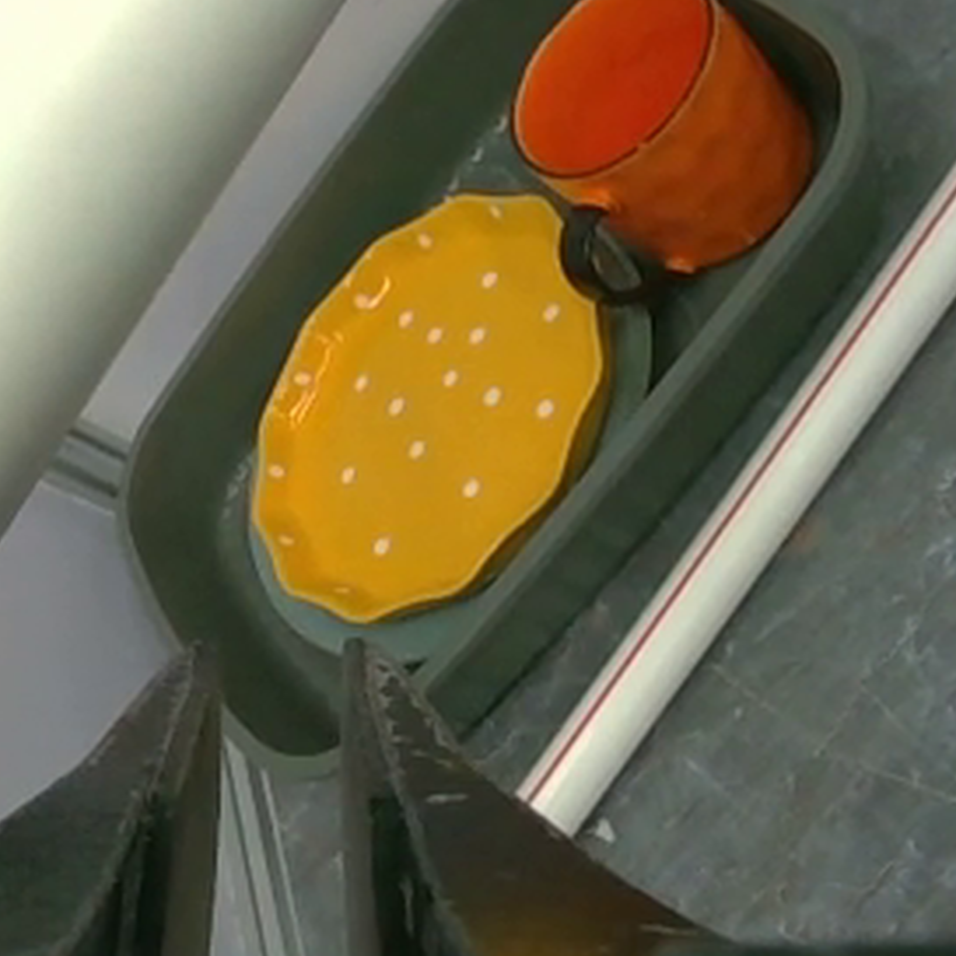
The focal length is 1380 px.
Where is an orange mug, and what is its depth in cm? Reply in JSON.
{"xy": [660, 120], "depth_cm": 47.8}
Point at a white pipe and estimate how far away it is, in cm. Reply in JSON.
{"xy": [681, 621], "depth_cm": 48.2}
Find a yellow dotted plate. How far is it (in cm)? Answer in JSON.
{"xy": [432, 411], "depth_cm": 59.0}
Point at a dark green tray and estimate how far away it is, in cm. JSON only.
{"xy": [425, 145], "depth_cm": 64.8}
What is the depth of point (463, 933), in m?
0.075
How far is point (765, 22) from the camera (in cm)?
50.1
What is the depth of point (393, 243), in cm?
63.4
